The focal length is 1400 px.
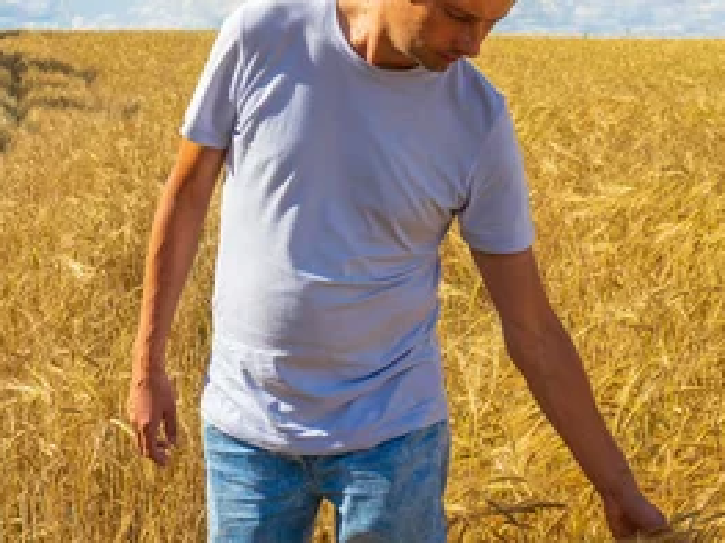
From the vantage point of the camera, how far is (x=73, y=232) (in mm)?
6248

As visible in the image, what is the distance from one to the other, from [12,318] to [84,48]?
32.7 meters

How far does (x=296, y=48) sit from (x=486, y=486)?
0.87 meters

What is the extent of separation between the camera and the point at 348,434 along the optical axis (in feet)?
7.00

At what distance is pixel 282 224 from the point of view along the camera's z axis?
7.19ft

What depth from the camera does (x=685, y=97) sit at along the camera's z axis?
14.6 meters

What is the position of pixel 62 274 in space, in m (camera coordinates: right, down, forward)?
(-1.19, 0.01, 5.60)

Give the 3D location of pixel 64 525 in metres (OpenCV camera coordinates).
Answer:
(-0.72, 0.61, 3.39)

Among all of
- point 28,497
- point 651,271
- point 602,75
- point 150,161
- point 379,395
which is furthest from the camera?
point 602,75

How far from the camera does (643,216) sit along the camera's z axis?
5951 mm

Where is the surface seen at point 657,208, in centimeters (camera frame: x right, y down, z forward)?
(129, -28, 609)

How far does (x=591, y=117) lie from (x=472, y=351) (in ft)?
26.9

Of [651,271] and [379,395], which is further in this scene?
[651,271]

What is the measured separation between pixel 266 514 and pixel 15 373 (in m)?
2.42

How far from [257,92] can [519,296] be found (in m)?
0.52

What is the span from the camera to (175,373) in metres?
4.54

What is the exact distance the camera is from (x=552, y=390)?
2.19 m

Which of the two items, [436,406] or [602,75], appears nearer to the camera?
[436,406]

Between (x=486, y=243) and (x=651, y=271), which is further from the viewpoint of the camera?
(x=651, y=271)

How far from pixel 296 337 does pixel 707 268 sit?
3.02m

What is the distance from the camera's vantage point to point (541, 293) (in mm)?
2252

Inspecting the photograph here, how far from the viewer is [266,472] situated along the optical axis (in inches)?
88.0

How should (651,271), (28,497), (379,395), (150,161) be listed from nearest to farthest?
(379,395) → (28,497) → (651,271) → (150,161)
